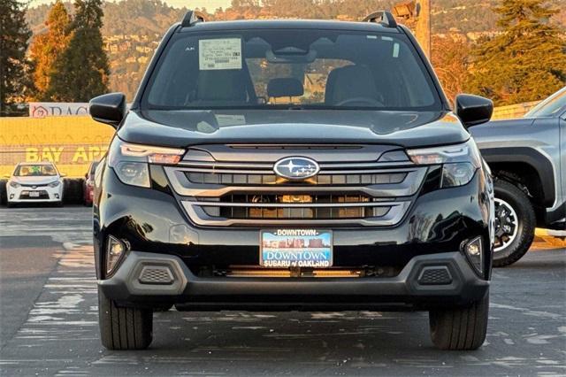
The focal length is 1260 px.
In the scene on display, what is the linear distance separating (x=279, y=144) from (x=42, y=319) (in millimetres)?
3030

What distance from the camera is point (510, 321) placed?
8.58m

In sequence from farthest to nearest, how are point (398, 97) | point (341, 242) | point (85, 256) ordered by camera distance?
point (85, 256) → point (398, 97) → point (341, 242)

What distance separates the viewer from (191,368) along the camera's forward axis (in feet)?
21.9

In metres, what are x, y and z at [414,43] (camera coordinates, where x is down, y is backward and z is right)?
(-0.95, -8.24, 0.86)

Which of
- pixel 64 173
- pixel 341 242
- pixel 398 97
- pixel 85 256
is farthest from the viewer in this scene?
pixel 64 173

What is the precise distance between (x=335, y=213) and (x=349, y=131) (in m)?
0.52

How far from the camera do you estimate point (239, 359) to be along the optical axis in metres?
6.95

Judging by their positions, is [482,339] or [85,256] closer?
[482,339]

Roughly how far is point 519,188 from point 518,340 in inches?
184

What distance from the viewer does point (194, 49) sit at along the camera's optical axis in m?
8.05

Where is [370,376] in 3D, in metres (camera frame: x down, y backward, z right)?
(0.96, -6.44, 0.45)

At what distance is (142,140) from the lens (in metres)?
6.66

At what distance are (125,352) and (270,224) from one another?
1.34 metres

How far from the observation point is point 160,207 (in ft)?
21.1

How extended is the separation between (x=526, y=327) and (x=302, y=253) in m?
2.53

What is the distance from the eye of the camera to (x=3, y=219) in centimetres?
2633

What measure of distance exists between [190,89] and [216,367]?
1.91 m

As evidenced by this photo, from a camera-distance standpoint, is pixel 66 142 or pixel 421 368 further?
pixel 66 142

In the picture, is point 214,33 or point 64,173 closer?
point 214,33

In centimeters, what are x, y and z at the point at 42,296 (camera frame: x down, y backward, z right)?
(87, -1023, -196)

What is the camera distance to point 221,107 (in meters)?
7.48

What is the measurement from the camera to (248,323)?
27.8ft
